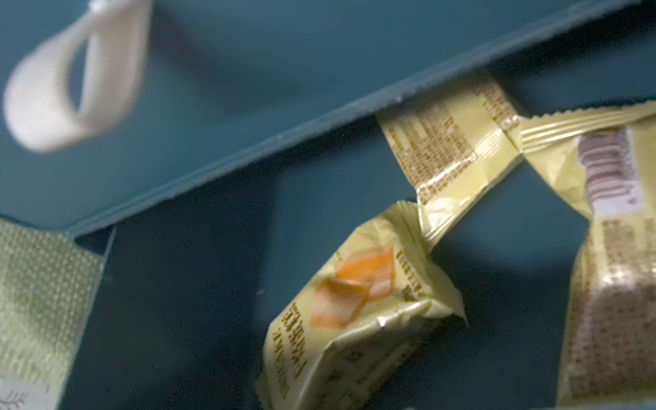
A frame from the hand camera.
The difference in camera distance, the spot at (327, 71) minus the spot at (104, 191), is -5.0cm.
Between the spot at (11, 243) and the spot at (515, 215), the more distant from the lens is the spot at (11, 243).
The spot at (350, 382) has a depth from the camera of 14.7cm.
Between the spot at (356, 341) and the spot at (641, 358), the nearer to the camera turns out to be the spot at (641, 358).
